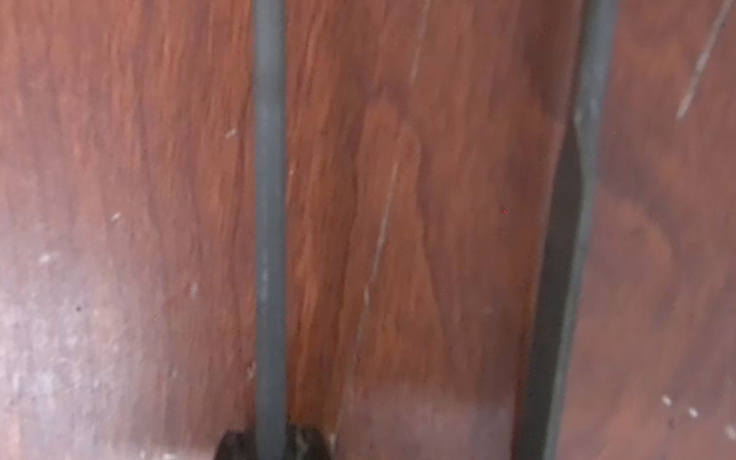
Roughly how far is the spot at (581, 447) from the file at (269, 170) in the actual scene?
0.068 meters
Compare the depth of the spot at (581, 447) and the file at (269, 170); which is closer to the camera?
the file at (269, 170)
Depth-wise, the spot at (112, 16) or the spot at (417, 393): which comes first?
the spot at (112, 16)
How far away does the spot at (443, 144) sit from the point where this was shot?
0.088 meters
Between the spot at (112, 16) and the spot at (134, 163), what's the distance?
0.020 meters
